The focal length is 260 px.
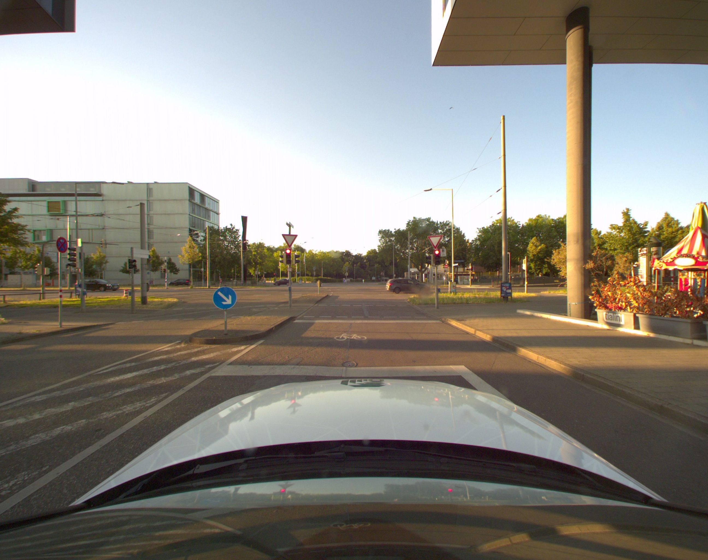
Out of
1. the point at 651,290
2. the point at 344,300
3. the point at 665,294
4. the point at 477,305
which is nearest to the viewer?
the point at 665,294

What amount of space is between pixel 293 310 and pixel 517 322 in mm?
9759

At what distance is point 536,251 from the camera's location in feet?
155

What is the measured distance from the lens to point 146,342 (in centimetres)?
705

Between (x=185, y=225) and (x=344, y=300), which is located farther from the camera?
(x=185, y=225)

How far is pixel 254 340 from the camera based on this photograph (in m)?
6.86

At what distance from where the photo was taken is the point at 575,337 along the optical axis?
20.6 feet

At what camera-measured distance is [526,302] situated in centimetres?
1634

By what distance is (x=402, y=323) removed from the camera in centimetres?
955

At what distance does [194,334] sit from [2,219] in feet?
104

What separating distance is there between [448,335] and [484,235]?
238 feet

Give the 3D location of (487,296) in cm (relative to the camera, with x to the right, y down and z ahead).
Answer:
(914, 123, 1875)

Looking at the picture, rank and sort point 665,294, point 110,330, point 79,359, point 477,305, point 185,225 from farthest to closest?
1. point 185,225
2. point 477,305
3. point 110,330
4. point 665,294
5. point 79,359

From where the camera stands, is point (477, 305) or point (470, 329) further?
point (477, 305)

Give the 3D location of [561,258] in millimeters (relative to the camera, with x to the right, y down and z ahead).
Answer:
(7749, -749, 10125)

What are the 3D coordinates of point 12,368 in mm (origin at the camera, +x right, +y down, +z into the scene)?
(-6660, 1707, 5099)

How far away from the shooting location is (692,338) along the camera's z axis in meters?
5.56

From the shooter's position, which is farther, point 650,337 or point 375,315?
point 375,315

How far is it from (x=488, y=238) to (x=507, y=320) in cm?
6290

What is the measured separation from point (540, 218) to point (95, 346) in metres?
82.4

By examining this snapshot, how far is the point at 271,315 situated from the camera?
10628 millimetres

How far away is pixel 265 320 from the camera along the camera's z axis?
936 centimetres

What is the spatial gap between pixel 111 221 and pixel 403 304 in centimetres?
8628
